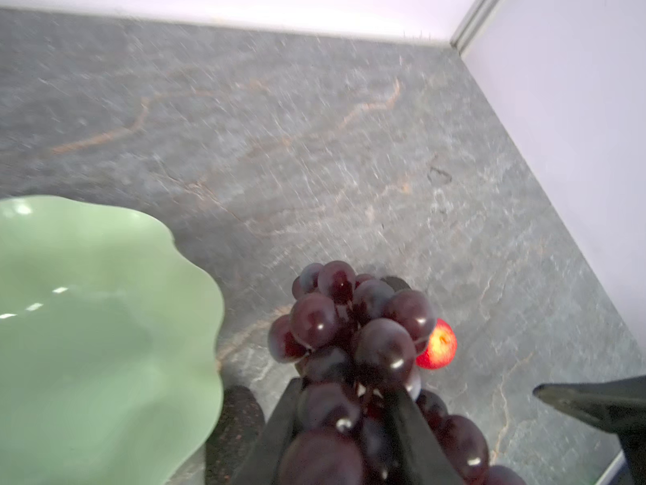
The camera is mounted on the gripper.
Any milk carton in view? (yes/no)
no
Are the camera and the surface at (x=582, y=248) less than 13 inches apart? (yes/no)
no
is there a bowl here
(yes/no)
yes
